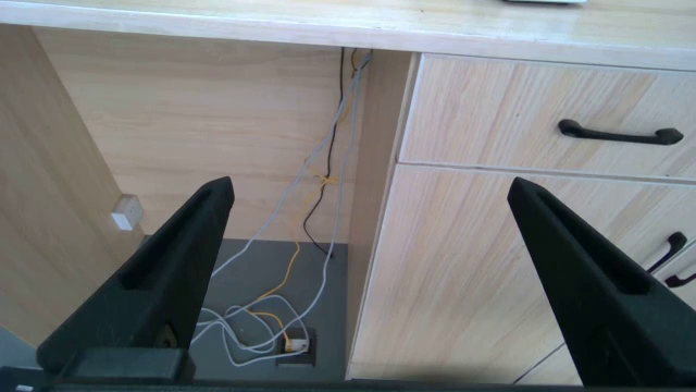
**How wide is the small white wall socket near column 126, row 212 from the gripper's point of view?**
8.2 centimeters

